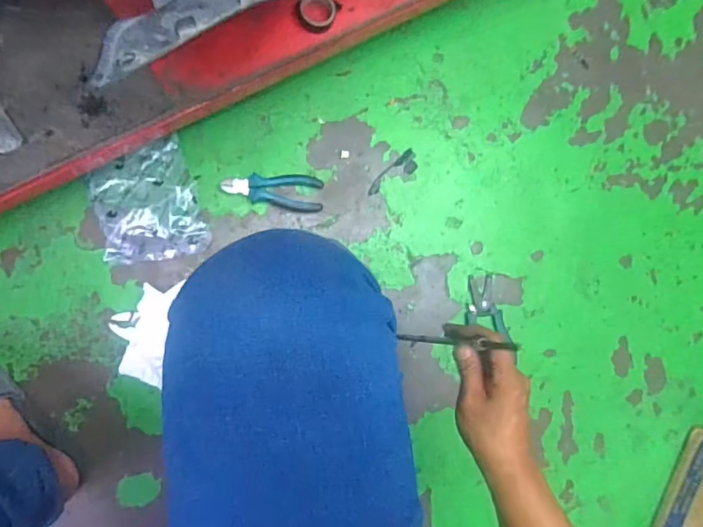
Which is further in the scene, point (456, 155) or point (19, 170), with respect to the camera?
point (456, 155)

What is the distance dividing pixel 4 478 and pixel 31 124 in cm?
39.4

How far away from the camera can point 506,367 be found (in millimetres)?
473

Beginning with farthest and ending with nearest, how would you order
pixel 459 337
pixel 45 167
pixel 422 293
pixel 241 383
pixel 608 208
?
1. pixel 608 208
2. pixel 422 293
3. pixel 45 167
4. pixel 459 337
5. pixel 241 383

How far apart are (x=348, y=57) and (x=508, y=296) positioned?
480 millimetres

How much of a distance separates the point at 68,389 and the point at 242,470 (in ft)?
1.60

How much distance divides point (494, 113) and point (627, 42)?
30.8 cm

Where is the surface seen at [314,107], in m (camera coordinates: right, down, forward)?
(-0.059, -0.251, 0.772)

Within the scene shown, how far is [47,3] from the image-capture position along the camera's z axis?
1.844 feet

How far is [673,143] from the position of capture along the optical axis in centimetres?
90.7

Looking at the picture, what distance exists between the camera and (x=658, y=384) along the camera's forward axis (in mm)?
891

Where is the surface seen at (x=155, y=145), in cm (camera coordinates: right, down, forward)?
(-28.0, -16.9, 68.7)

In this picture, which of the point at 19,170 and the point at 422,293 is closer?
the point at 19,170

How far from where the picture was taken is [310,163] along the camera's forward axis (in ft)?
2.50

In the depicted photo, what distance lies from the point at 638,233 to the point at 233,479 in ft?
2.85

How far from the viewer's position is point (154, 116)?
58.6cm

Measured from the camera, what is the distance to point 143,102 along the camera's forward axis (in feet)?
1.91

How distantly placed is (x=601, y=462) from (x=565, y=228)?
421mm

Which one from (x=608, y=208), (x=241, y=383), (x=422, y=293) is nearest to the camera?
(x=241, y=383)

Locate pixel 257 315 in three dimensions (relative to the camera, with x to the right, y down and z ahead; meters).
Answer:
(-0.063, 0.035, 0.323)

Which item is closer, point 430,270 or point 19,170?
point 19,170

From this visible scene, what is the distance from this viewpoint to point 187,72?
59.6 centimetres

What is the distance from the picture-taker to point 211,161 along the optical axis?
28.82 inches
